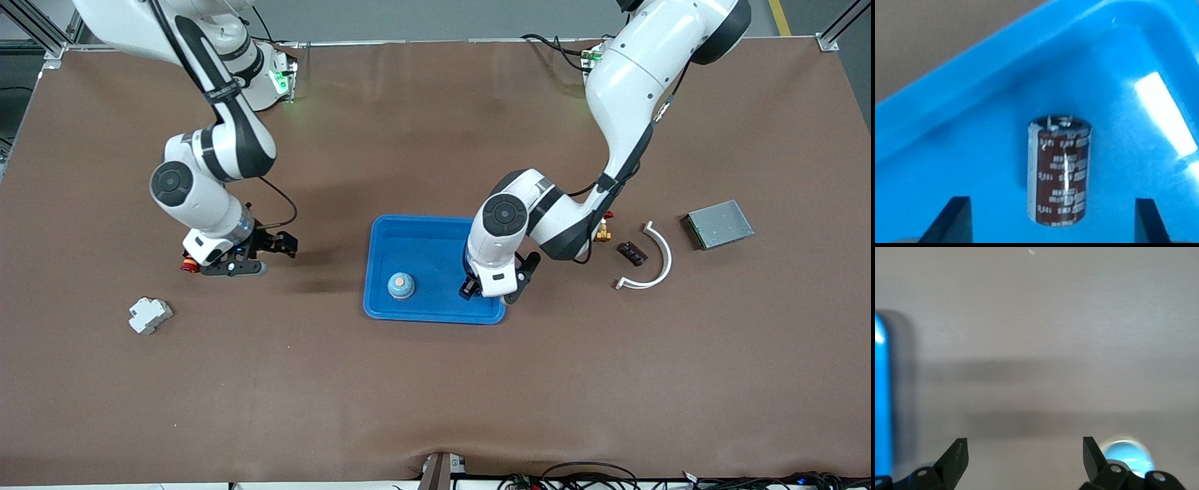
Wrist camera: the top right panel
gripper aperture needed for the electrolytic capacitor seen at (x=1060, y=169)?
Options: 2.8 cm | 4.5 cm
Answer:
2.8 cm
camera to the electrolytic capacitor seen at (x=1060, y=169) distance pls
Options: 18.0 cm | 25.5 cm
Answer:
18.0 cm
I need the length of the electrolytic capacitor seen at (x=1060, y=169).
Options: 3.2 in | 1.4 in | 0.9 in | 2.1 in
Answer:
2.1 in
